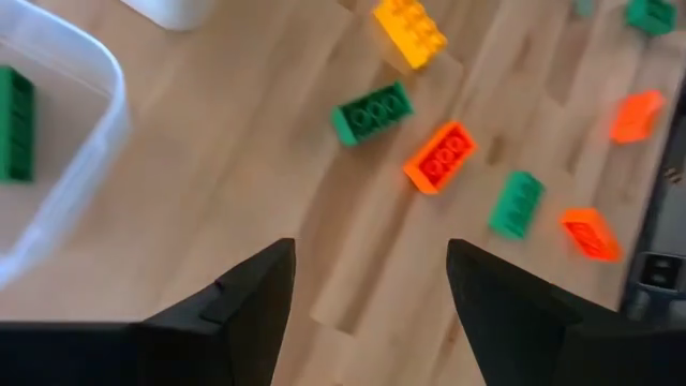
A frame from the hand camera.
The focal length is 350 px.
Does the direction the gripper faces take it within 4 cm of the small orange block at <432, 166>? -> No.
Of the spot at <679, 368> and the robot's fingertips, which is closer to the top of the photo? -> The robot's fingertips.
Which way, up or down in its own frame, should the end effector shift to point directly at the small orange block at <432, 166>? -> down
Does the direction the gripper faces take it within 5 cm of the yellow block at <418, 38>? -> No.
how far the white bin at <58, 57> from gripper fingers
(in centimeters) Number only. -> 25.4
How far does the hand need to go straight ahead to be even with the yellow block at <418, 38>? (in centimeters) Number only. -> 23.9
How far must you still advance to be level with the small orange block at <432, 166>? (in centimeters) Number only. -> 20.5
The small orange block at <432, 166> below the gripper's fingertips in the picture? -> No.
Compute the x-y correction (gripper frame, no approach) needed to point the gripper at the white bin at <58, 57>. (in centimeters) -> 19.8 to the left, then 6.4 up
